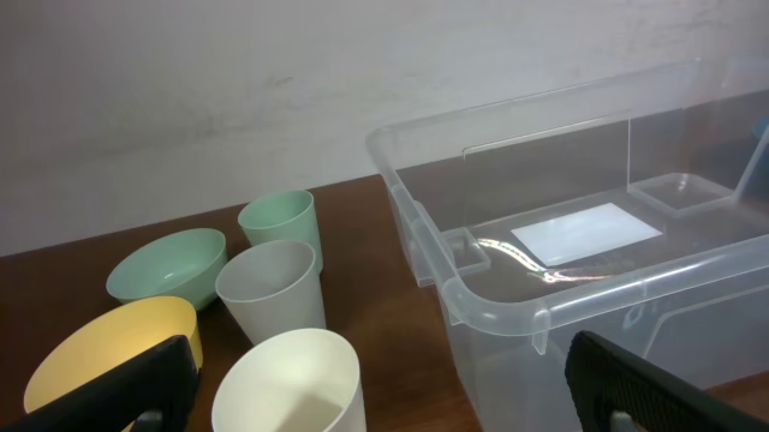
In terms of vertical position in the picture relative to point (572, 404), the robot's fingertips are further up.
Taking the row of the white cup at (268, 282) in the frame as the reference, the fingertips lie below it.
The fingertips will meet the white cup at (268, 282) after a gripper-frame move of 10 cm left, 12 cm down and 20 cm forward.
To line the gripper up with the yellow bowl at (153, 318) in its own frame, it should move 20 cm left and 16 cm down.
